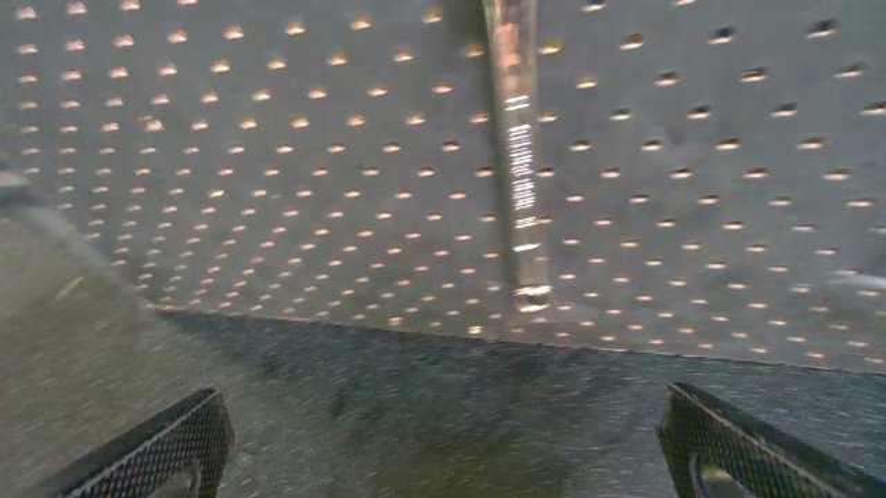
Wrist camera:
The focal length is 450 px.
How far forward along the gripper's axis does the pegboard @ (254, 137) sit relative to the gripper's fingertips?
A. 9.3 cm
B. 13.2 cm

B

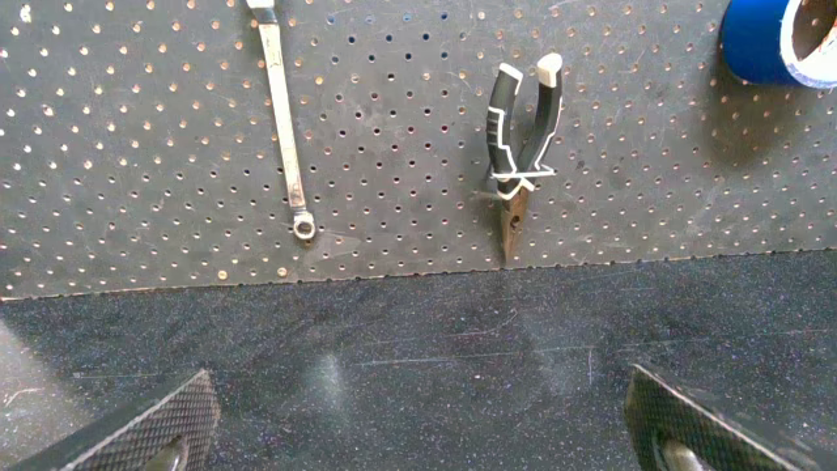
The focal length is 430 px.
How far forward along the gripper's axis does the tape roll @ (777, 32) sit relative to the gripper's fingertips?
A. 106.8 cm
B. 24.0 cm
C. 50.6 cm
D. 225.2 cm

B

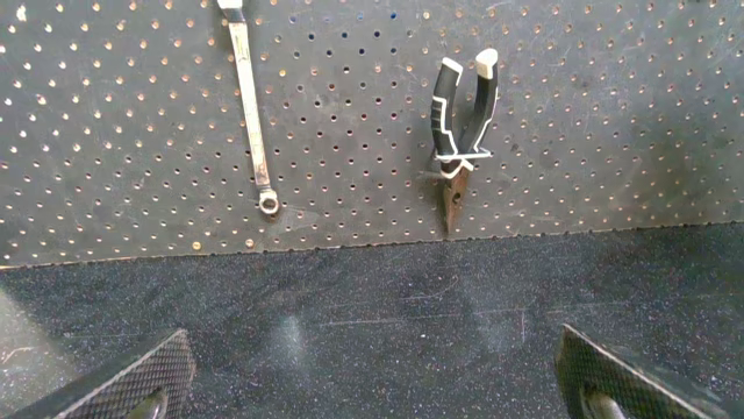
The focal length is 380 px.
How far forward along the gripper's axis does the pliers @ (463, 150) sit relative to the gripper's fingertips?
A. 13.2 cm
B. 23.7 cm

B

